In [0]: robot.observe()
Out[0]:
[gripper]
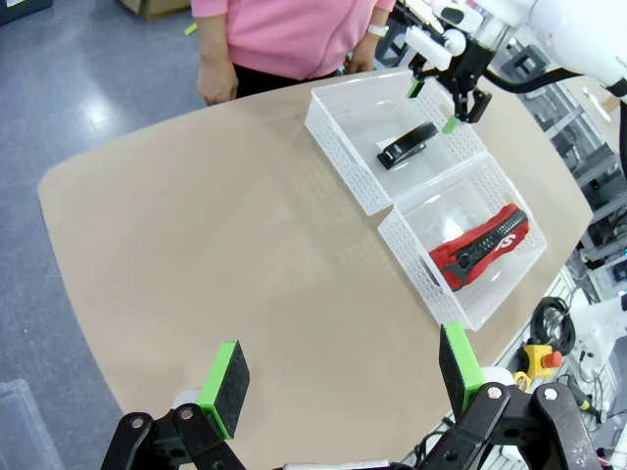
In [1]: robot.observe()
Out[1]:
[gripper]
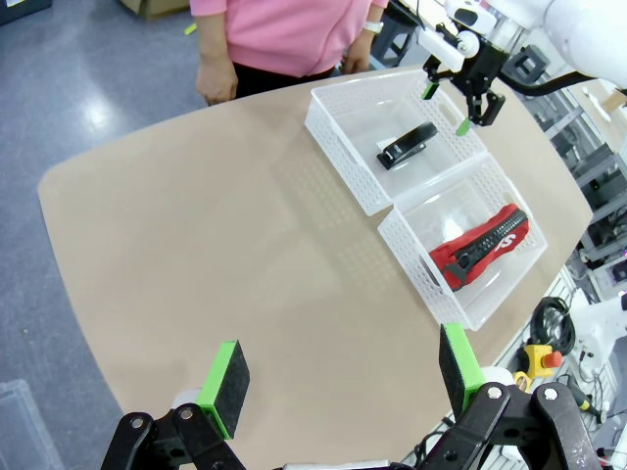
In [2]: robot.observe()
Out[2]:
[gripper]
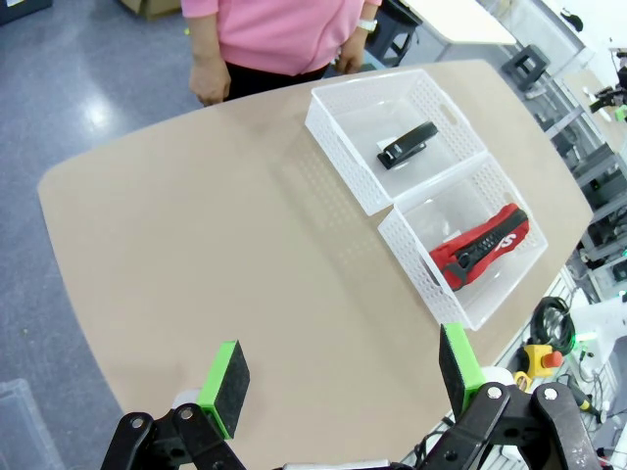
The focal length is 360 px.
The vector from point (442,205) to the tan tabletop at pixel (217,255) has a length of 40.1 cm.
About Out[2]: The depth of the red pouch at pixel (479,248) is 48.0 cm.
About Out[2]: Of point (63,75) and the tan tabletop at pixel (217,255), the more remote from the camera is point (63,75).
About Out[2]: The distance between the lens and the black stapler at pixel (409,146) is 57.7 cm.
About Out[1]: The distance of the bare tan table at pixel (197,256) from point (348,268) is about 21.0 cm.
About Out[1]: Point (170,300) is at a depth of 40.6 cm.
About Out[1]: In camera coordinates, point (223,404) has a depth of 10.8 cm.
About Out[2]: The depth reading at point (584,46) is 235.1 cm.
